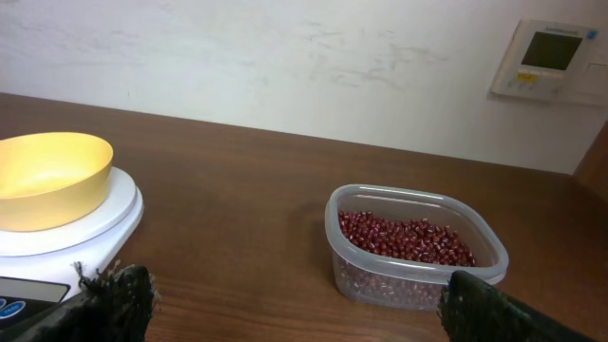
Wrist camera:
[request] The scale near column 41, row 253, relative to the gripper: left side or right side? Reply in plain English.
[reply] Pretty sure it's left.
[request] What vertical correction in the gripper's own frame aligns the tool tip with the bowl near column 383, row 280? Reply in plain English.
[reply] The up/down move of the end effector in its own frame that lines it up with the bowl near column 383, row 280 is 12.4 centimeters down.
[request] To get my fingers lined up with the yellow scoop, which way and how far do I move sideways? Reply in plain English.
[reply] 26.5 centimeters left to line up with the yellow scoop.
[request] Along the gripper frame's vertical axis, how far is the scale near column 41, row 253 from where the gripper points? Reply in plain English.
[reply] The gripper's vertical error to the scale near column 41, row 253, expressed in its own frame, is 10.0 centimeters down.
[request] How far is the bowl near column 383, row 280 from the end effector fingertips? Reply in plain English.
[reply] I estimate 19.1 centimeters.
